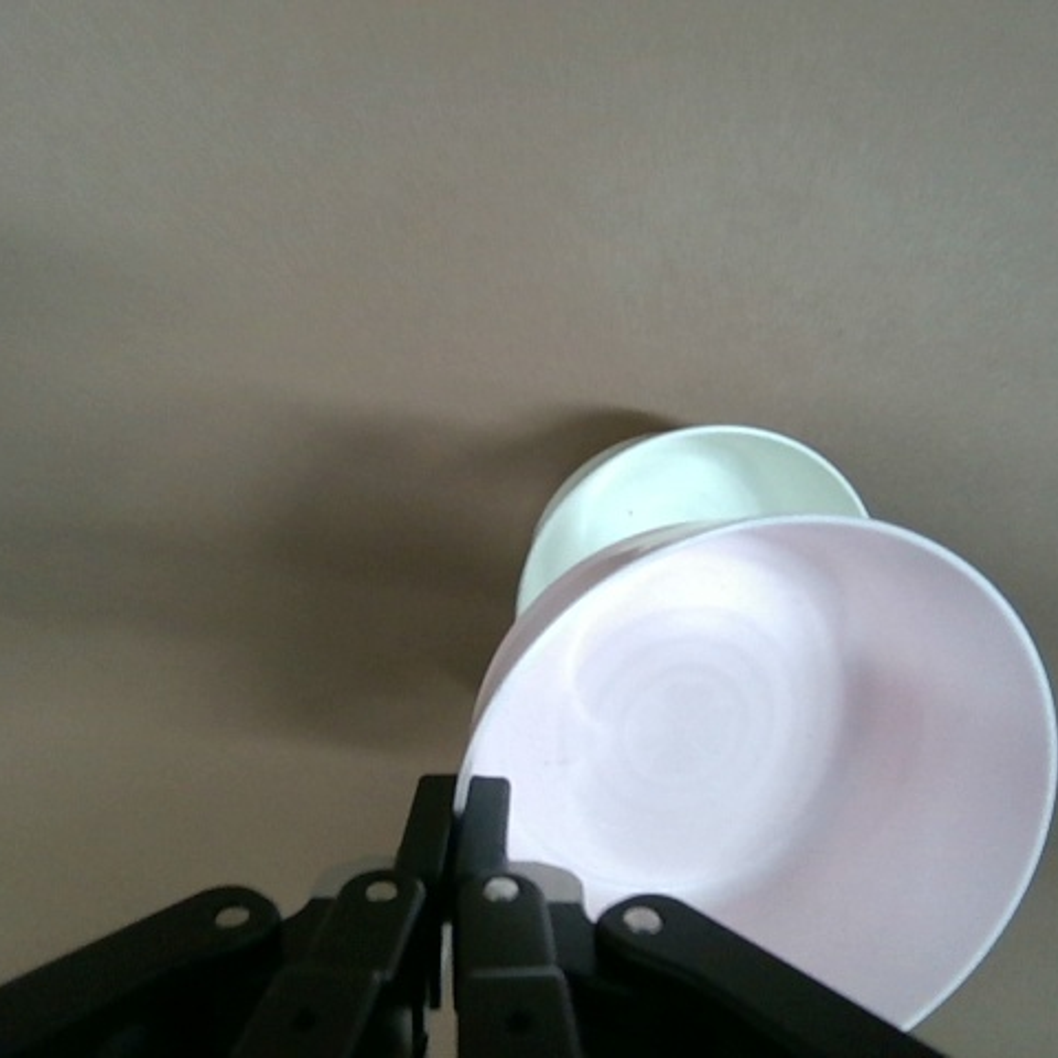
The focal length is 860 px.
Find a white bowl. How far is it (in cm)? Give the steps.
Position in the image: (688, 474)
Endpoints: (534, 537), (821, 456)
Apparent size = sqrt((821 - 534)^2 + (537 - 456)^2) = 298 px
Actual size: about 9.8 cm
Depth = focal length * actual size / apparent size = 860 * 9.8 / 298 = 28.3 cm
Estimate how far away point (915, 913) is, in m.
0.183
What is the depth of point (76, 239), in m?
0.250
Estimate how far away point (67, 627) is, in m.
0.282
